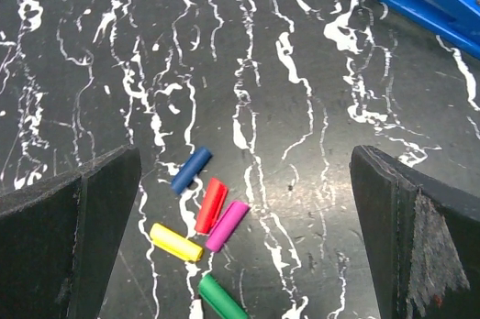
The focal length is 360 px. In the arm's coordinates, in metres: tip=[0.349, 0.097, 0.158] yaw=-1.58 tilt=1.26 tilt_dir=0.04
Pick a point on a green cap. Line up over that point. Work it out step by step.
Green cap: at (213, 293)
Where the gripper would land: (276, 199)
Offset right in the image ≈ -0.045 m
Offset up in the image ≈ -0.065 m
Image right, in the arm's axes = (cos(yaw), sin(yaw)) = (cos(-1.58), sin(-1.58)) = (-0.009, -1.000)
Image up, in the arm's axes = (-sin(yaw), cos(yaw)) = (1.000, -0.009)
Move = offset right · image right + offset up · image up = -0.045 · (-0.009, -1.000) + (-0.065) · (1.000, -0.009) = (-0.065, 0.046) m
New position = tip + move = (0.349, 0.097) + (-0.065, 0.046) = (0.284, 0.143) m
Distance to move = √((-0.065)² + 0.046²) = 0.080 m
Already lined up (within 0.02 m)? 0.080 ≥ 0.02, so no
